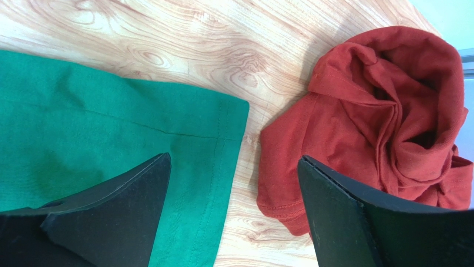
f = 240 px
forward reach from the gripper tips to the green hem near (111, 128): 0.7 inches
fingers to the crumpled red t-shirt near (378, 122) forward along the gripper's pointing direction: 2.1 inches
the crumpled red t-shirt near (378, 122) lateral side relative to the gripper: right
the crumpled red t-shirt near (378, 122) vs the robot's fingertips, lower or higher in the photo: higher
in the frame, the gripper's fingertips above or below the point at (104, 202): above
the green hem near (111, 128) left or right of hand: left
